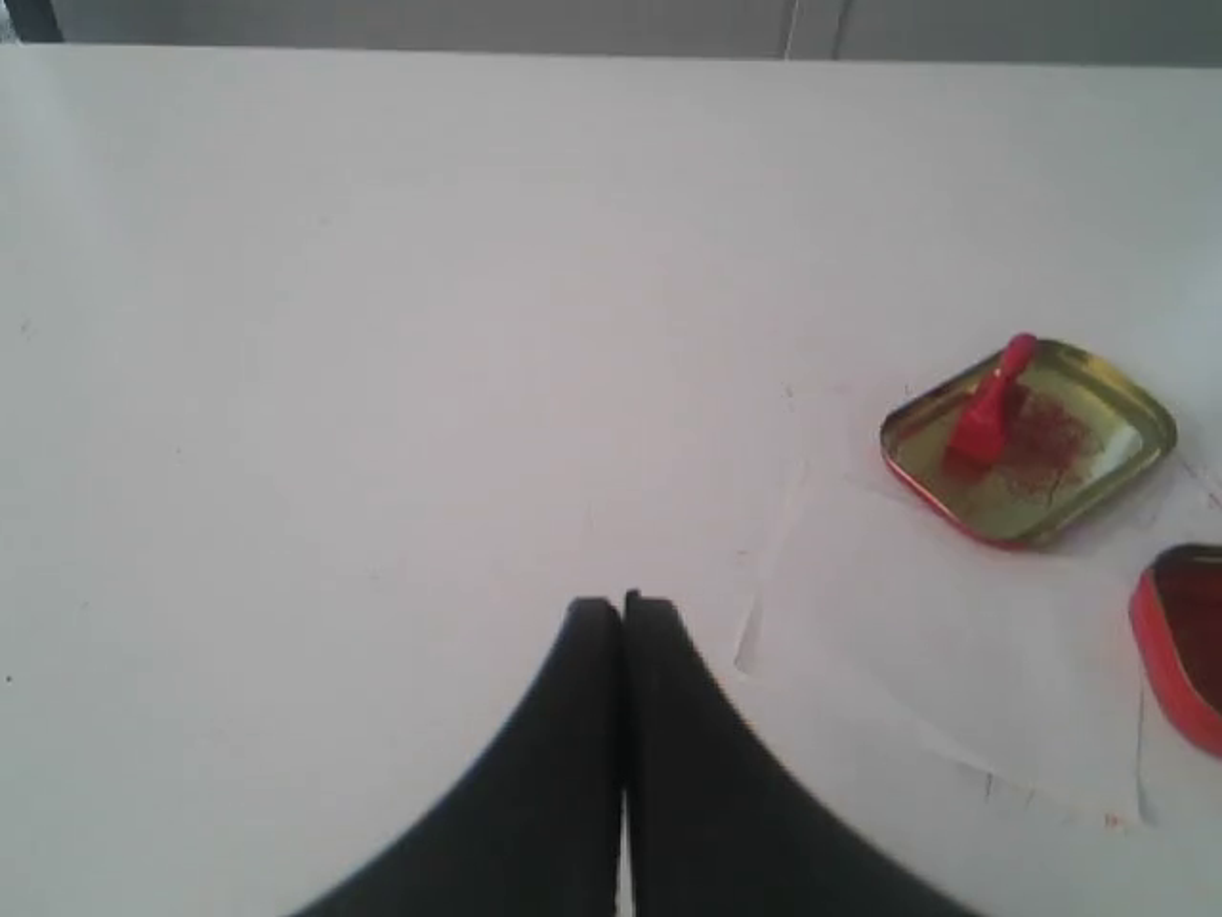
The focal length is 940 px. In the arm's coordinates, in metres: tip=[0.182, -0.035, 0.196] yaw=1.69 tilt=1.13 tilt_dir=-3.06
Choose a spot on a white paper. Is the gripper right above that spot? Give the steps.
White paper: pixel (999, 654)
Spot straight below the gripper: below the image
Error right in the image: about 0.161 m
Error up in the image: about 0.121 m
Image right, in the arm's axes = (cos(yaw), sin(yaw)) = (cos(1.69), sin(1.69)) = (-0.119, 0.993)
Image up, in the arm's axes = (-sin(yaw), cos(yaw)) = (-0.993, -0.119)
Move = error right * image right + error up * image up = 0.161 * (-0.119, 0.993) + 0.121 * (-0.993, -0.119) = (-0.139, 0.145) m
Target = tip + move = (0.182, -0.035) + (-0.139, 0.145) = (0.043, 0.110) m
Distance to move = sqrt((-0.139)^2 + 0.145^2) = 0.201 m
Lined up (within 0.02 m)? 0.201 >= 0.02, so no
